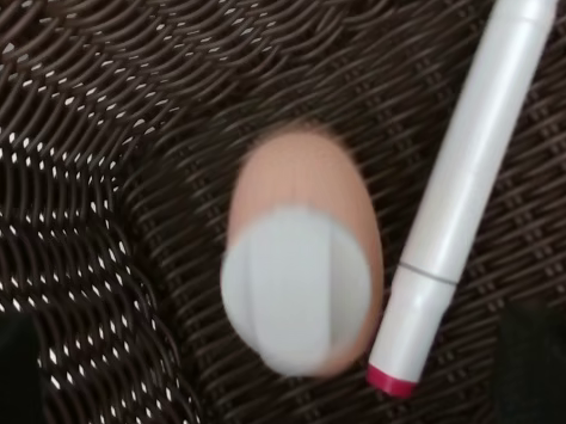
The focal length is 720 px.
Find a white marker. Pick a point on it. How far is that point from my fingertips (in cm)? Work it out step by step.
Where the fingertips would meet: pixel (265, 332), depth ≈ 12.4 cm
White marker: pixel (477, 145), depth ≈ 21.7 cm
Ahead = object depth - fingertip depth = 21.7 - 12.4 = 9.3 cm
Right of the fingertips ≈ 6.6 cm
Down from the fingertips ≈ -3.3 cm
Distance = √(ahead² + right² + down²) = √(9.3² + 6.6² + (-3.3)²) = 11.9 cm
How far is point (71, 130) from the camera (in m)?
0.24
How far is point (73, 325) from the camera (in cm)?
21.8
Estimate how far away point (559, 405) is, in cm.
9.9
